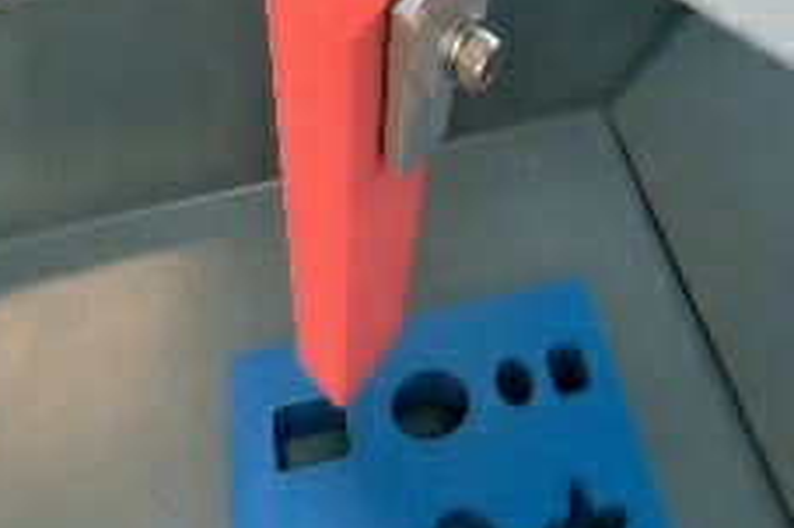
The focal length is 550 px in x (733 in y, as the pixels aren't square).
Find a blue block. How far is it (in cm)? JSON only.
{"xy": [543, 428], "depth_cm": 30.9}
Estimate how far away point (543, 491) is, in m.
0.295
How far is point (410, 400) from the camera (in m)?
0.348
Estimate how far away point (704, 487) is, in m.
0.336
